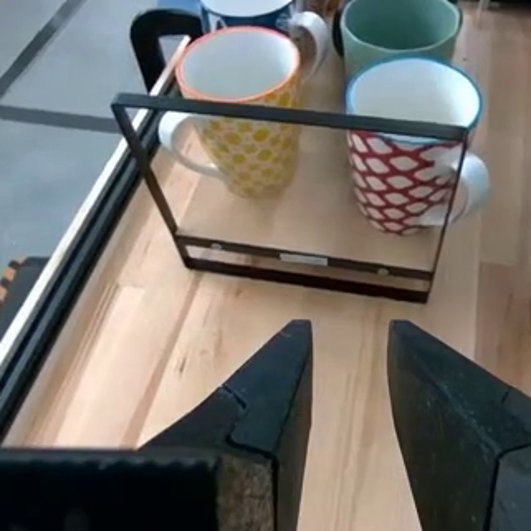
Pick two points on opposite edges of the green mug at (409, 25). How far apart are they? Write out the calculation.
True span ~ 9.6 cm
Edges: (341, 38), (459, 16)
Span in pixels = sqrt((459 - 341)**2 + (38 - 16)**2) = 120 px
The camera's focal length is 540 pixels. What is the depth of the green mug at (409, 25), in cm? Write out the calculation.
Depth = focal length * true span / span in pixels = 540 * 9.6 / 120 = 43.2 cm
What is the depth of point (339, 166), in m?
0.456
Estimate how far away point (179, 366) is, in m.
0.407
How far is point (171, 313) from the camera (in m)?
0.435
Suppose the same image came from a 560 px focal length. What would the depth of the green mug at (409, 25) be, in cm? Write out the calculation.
Depth = focal length * true span / span in pixels = 560 * 9.6 / 120 = 44.8 cm
